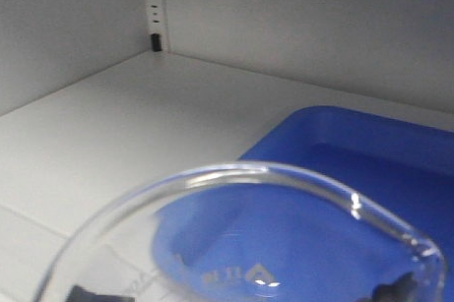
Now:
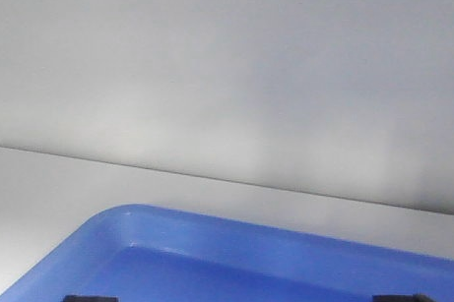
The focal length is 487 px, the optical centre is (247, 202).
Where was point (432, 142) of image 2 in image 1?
out of view
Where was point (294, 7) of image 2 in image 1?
out of view
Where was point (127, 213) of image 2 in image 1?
[323, 113]
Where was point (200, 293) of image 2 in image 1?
[394, 185]
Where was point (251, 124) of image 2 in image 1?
[435, 47]
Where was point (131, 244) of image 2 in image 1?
[322, 141]
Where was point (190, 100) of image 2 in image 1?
[377, 20]
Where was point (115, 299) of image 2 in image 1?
on the gripper
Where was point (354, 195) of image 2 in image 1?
out of view
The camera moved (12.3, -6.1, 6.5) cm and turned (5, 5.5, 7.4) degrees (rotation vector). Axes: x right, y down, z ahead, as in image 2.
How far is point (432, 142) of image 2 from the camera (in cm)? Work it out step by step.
Match in image 1: out of view, so can't triangulate
Estimated depth: about 42.1 cm
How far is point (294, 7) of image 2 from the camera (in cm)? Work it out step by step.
Match in image 1: out of view, so can't triangulate
Estimated depth: about 40.9 cm
